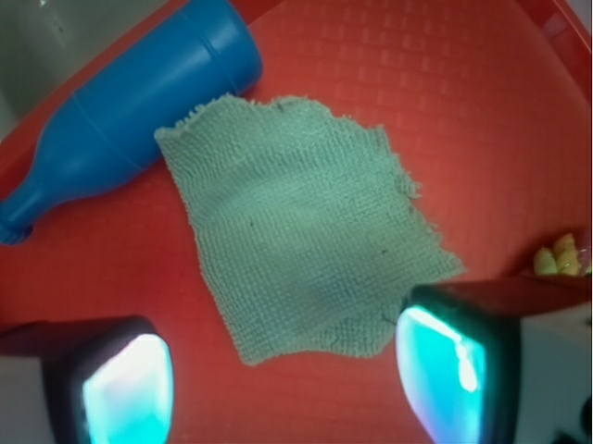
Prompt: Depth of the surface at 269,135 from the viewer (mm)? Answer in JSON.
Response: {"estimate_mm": 90}

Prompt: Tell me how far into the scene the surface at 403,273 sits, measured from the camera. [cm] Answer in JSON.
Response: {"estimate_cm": 10.2}

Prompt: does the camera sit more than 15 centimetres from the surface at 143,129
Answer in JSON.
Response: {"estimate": false}

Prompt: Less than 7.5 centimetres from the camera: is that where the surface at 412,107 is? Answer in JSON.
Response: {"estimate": false}

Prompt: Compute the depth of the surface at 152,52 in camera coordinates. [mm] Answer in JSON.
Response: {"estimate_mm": 84}

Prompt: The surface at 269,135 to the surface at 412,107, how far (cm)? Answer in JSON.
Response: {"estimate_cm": 6.3}

